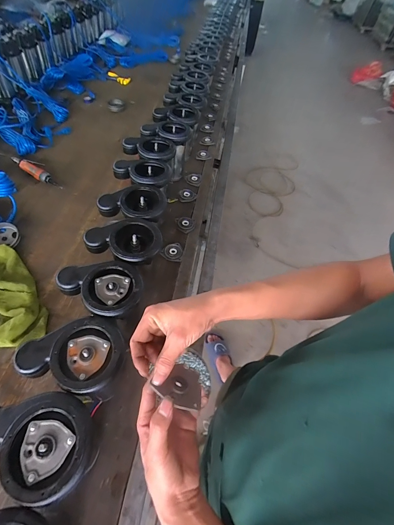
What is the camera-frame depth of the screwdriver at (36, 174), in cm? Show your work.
Edge pixels: (17, 157), (59, 187)
Actual size parallel to the image plane ≈ 19.1 cm
Apparent size = √((59 − 17)² + (187 − 157)²) = 52 px
Focal length ≈ 260 px
Distance = focal length × actual size ÷ apparent size = 260 × 19.1 ÷ 52 = 95.5 cm
